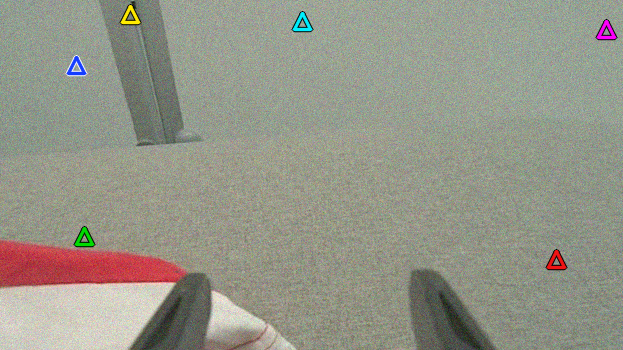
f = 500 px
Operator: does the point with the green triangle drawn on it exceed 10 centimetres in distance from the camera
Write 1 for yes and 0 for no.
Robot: 1
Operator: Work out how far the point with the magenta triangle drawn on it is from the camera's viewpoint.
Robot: about 74.2 centimetres
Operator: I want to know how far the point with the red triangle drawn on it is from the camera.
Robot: about 26.7 centimetres
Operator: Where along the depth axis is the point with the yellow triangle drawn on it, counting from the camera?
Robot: about 66.1 centimetres
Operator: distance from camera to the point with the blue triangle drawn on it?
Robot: about 67.4 centimetres
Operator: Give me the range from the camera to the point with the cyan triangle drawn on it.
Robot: about 69.5 centimetres
